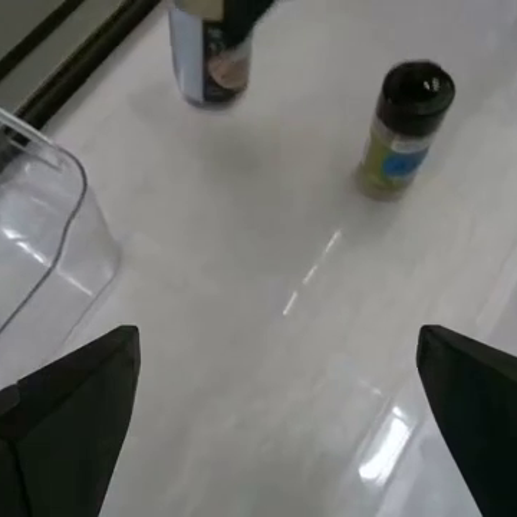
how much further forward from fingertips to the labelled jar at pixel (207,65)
About 262 millimetres along the axis.
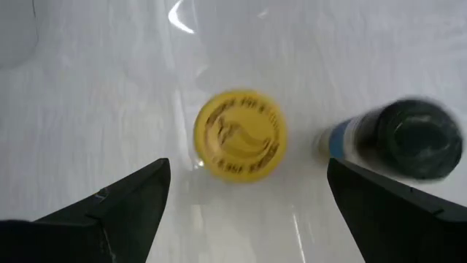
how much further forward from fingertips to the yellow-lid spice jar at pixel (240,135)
About 13 millimetres along the axis.
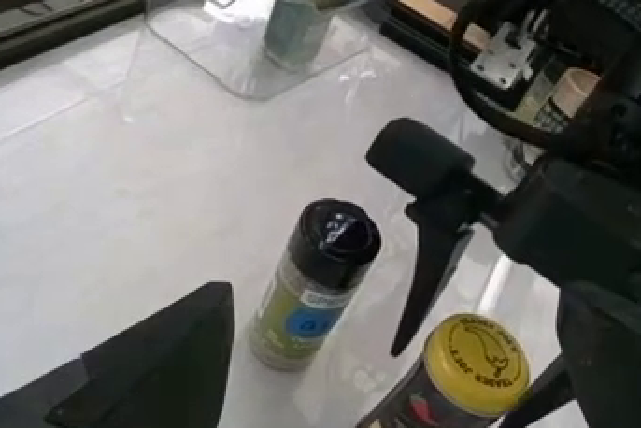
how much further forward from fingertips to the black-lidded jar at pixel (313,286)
About 178 millimetres along the axis.
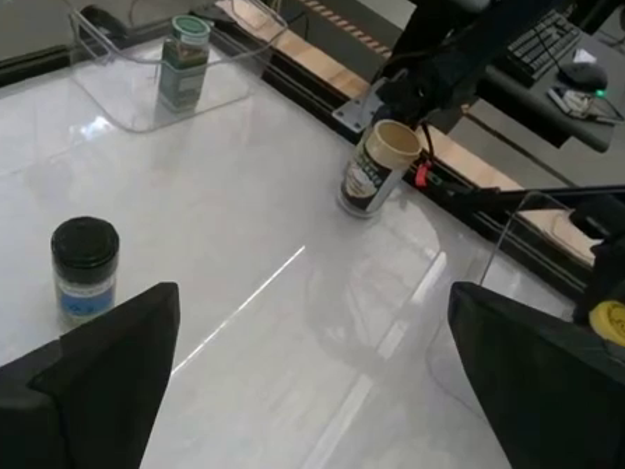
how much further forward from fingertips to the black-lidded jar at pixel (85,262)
About 177 millimetres along the axis.
